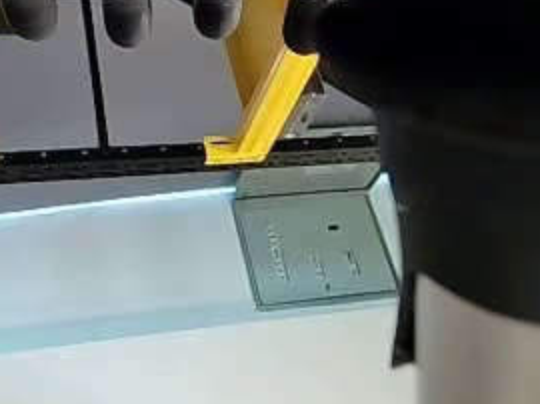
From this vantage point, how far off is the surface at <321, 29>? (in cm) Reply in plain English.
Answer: 6.8 cm or so.
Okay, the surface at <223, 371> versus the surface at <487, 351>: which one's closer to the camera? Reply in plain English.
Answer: Pretty sure it's the surface at <487, 351>.
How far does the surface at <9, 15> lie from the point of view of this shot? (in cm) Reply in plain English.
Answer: Maybe 16.8 cm.
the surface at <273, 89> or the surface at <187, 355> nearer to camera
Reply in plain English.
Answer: the surface at <273, 89>
